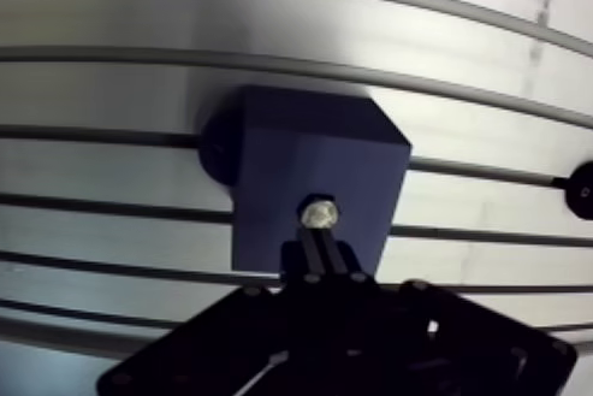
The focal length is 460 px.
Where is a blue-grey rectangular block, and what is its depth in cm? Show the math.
Pixel: (326, 146)
Edge pixels: (238, 177), (399, 191)
Span in the image = sqrt((399 - 238)**2 + (191 - 177)**2) = 162 px
True span ~ 7.4 cm
Depth = focal length * true span / span in the image = 460 * 7.4 / 162 = 21.0 cm
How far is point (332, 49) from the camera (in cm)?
23.8
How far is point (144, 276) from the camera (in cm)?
31.9
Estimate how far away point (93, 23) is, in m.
0.232
